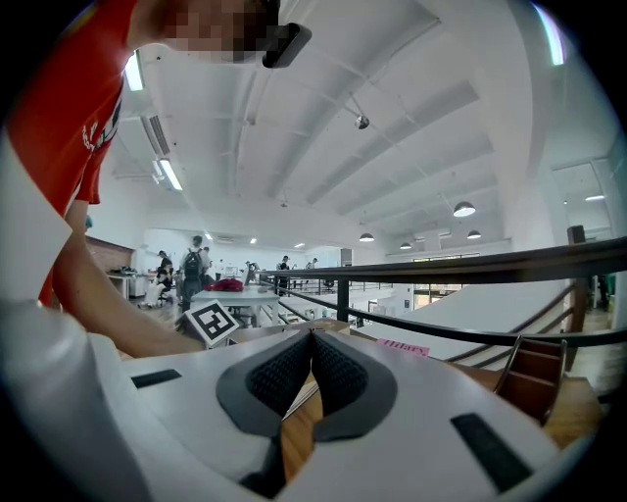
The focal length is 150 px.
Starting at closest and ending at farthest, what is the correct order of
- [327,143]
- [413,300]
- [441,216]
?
[327,143]
[441,216]
[413,300]

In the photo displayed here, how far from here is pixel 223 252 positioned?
449.5 centimetres

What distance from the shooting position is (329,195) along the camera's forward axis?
4.741 m

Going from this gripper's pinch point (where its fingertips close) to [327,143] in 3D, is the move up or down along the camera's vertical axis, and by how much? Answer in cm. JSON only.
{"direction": "up", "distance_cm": 239.8}

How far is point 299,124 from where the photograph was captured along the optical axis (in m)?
2.254

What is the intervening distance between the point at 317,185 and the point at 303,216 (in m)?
1.183

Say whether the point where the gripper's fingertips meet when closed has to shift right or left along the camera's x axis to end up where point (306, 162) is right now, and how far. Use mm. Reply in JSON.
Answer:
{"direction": "left", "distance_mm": 183}

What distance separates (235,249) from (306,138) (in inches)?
153.97

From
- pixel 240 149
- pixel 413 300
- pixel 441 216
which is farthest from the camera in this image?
pixel 413 300

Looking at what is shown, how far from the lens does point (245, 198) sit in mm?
4321

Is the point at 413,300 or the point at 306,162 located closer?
the point at 306,162

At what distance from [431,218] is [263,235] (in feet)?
21.038

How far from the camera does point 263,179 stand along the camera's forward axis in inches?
149.64

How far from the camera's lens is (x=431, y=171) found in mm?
3027

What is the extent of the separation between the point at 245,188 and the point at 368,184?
371.7cm

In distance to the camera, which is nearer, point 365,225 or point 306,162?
point 306,162

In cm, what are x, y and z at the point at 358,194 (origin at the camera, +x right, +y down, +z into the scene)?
(145.3, -191.7, 459.1)

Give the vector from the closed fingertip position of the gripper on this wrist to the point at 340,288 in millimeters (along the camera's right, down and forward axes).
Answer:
(155, 148, 701)

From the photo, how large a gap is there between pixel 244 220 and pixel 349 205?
3.647 meters

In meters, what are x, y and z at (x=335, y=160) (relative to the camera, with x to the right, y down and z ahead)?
(0.534, -2.288, 3.301)

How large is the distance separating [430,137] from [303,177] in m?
3.261

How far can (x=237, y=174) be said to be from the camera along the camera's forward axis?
305.1 cm

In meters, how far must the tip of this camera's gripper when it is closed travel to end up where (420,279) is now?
0.497

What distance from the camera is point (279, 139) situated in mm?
2575

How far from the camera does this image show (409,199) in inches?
170.32

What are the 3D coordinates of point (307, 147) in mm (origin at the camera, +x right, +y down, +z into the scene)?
(-142, -2196, 2714)
